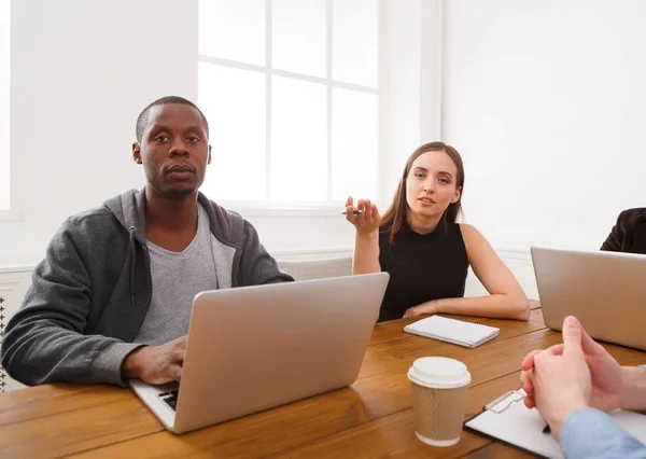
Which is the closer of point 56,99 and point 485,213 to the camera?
point 56,99

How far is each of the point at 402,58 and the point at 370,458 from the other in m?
3.24

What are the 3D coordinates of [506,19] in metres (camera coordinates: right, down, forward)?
(1.14, -1.31, 3.08)

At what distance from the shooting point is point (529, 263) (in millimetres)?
2957

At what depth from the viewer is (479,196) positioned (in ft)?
10.7

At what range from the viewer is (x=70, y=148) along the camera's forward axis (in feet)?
7.32

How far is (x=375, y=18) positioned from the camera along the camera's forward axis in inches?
139

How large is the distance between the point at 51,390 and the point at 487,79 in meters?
3.06

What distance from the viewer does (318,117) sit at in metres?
3.39

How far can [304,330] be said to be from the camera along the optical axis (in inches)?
28.7

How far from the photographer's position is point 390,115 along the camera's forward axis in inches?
141

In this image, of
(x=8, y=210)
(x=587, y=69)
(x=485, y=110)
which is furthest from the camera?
(x=485, y=110)

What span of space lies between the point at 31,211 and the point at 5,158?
25 cm

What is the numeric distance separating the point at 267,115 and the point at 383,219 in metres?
1.43

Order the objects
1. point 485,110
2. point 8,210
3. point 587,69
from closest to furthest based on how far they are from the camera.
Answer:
point 8,210
point 587,69
point 485,110

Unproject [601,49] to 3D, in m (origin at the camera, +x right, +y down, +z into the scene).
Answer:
(1.49, -0.97, 2.65)

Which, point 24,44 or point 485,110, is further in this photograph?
point 485,110

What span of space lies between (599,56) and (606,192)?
0.73 metres

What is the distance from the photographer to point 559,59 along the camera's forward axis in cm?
283

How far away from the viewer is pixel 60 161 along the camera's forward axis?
7.27 feet

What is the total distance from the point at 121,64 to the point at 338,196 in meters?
1.70

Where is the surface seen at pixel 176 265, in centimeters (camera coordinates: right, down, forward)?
(-39, 10, 133)

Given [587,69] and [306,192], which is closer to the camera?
[587,69]
